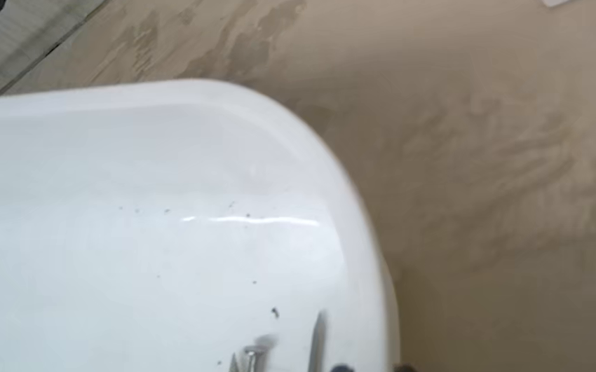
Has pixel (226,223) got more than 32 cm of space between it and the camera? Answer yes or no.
No.
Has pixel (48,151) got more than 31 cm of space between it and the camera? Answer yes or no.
No.
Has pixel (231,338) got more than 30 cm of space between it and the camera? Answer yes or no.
No.
